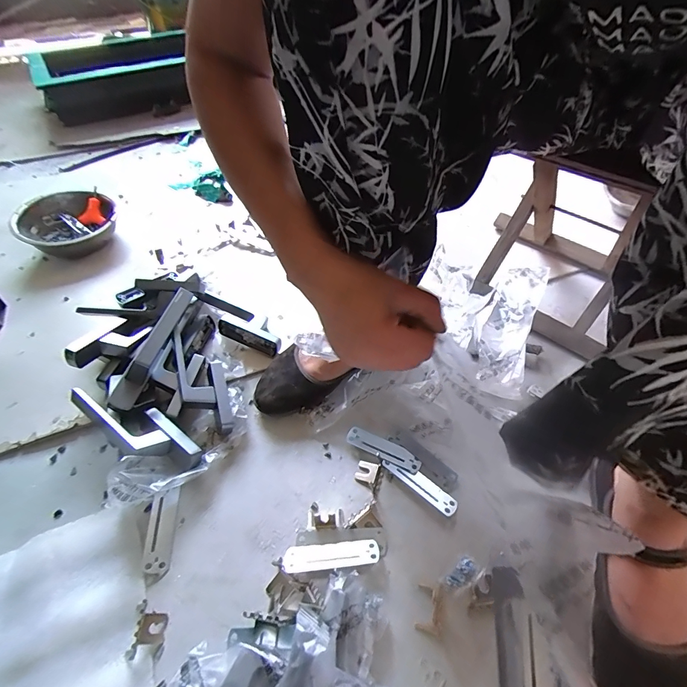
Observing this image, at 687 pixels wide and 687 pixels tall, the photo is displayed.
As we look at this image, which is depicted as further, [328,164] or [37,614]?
[37,614]

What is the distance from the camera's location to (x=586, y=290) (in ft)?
2.173

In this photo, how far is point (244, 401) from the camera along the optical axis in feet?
1.718

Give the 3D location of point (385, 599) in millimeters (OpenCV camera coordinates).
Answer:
(42, 253, 370)

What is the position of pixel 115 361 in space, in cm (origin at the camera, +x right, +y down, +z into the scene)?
(-32.2, 2.6, 52.8)

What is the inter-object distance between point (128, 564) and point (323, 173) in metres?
0.438

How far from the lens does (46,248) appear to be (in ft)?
2.195

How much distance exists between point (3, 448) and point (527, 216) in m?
0.814

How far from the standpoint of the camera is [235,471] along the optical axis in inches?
18.26

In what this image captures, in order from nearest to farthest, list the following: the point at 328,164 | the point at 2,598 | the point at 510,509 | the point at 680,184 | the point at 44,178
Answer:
the point at 680,184 < the point at 328,164 < the point at 510,509 < the point at 2,598 < the point at 44,178

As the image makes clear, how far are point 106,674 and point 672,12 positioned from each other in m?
0.590

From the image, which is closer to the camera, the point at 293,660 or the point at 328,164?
the point at 328,164

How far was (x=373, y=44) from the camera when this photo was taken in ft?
0.616

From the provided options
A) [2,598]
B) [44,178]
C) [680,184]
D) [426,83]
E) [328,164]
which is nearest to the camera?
[680,184]

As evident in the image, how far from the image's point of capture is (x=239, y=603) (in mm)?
375

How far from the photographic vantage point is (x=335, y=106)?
0.210 metres

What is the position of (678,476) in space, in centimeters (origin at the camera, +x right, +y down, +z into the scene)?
(22.3, 8.9, 24.8)

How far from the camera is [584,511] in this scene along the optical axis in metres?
0.254

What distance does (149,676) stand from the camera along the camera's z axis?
335 millimetres

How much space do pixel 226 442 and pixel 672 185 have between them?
18.64 inches

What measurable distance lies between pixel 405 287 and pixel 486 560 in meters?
0.302

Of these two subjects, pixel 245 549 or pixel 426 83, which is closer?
pixel 426 83
